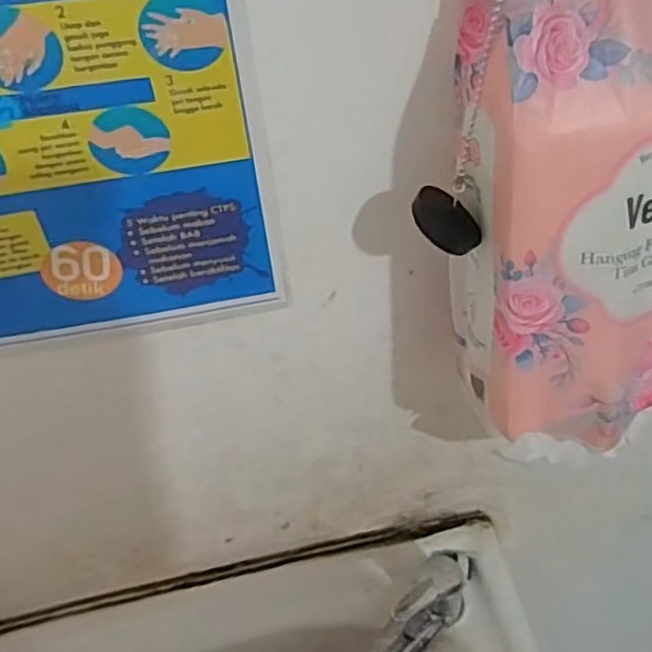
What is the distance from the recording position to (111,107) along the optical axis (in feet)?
1.025

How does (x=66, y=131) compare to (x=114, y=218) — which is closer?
(x=66, y=131)

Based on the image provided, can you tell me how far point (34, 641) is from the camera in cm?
62.3

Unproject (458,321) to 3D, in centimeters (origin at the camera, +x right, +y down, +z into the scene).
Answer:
(8.1, -0.5, 41.1)

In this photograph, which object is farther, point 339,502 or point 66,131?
point 339,502

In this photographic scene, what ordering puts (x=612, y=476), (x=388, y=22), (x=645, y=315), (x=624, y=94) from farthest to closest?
1. (x=612, y=476)
2. (x=645, y=315)
3. (x=388, y=22)
4. (x=624, y=94)

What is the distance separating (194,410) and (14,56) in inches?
10.22

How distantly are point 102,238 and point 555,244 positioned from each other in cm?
22.9

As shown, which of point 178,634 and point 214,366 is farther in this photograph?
point 178,634

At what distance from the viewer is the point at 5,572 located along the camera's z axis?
56.9 cm

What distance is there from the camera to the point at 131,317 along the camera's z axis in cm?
41.2

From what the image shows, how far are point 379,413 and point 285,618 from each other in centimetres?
23.7

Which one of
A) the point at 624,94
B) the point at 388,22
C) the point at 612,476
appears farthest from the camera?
the point at 612,476

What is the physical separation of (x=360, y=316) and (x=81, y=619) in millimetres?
385

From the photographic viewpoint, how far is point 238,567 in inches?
24.64

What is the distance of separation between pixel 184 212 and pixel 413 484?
0.338m

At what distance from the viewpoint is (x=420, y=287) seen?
430 mm

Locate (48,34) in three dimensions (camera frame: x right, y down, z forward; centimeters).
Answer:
(-11.6, -12.4, 28.4)

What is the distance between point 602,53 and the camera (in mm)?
269

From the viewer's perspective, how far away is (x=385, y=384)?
49.4cm

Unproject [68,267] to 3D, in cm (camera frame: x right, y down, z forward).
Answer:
(-13.5, -3.4, 37.4)

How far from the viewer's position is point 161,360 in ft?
1.444

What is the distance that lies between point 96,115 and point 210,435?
0.849ft
